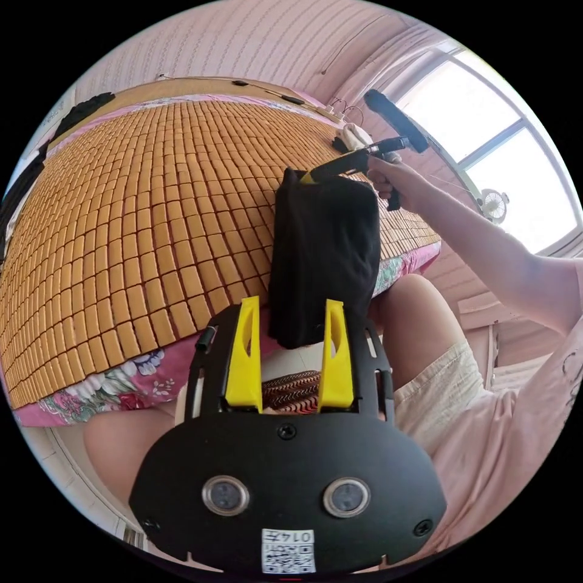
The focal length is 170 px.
<question>For this image, determine the depth of point (x=274, y=158). Answer in mm.</question>
<answer>The camera is 372mm from point (x=274, y=158).</answer>
<question>Distance of point (x=246, y=246) from the lens (mm)?</question>
<answer>About 261mm from the camera.</answer>
<question>camera-to-point (x=428, y=251) minus camera-to-point (x=225, y=155) (mm)?</question>
<answer>Around 432mm deeper.</answer>
<question>What's the z-distance of point (x=230, y=366) from the camera (mm)?</question>
<answer>72mm or so.</answer>
<question>In this picture, how far from the camera is point (x=224, y=218) (mm)?</question>
<answer>Roughly 257mm.</answer>
<question>What distance separates point (x=382, y=271) from the camera (mm)?</question>
<answer>Close to 419mm.</answer>
